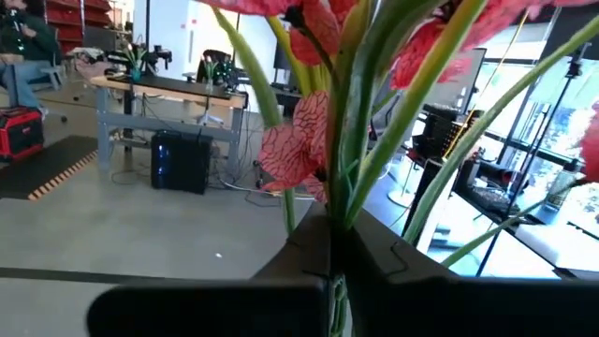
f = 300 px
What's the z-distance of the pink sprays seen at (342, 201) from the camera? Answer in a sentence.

The range from the camera to the pink sprays seen at (342, 201) is 9.2 cm.

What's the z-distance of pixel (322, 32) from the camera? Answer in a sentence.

The range from the camera to pixel (322, 32) is 8.7 cm.

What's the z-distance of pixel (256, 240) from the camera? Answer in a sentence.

The range from the camera to pixel (256, 240) is 227.0 cm.

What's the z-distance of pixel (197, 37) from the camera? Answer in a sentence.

The range from the camera to pixel (197, 37) is 388.8 cm.

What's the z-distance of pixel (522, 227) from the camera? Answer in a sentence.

The range from the camera to pixel (522, 227) is 131.8 cm.

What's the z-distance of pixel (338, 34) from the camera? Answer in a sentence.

The range from the camera to pixel (338, 34) is 8.6 cm.

